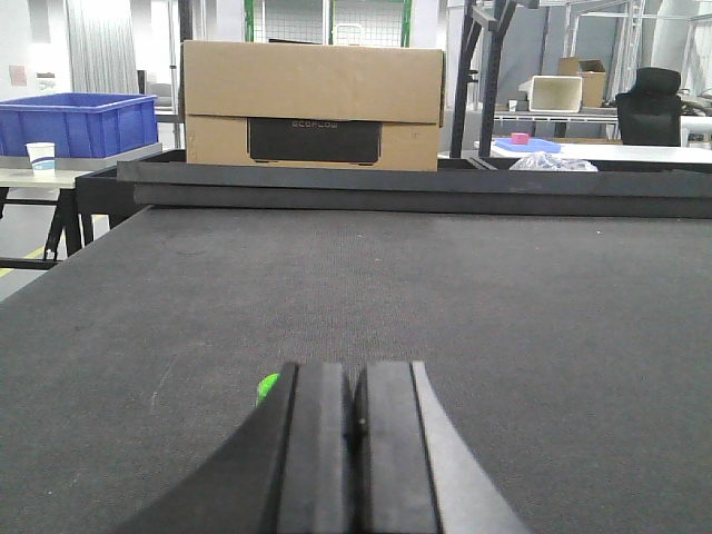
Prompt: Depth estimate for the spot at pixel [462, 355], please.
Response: 0.49 metres

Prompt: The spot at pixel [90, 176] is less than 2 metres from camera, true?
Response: Yes

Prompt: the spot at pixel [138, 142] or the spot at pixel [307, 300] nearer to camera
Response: The spot at pixel [307, 300]

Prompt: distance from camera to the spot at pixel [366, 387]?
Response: 0.10 metres

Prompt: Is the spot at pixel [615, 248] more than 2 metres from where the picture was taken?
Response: No

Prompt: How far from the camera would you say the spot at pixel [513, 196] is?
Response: 0.99 metres

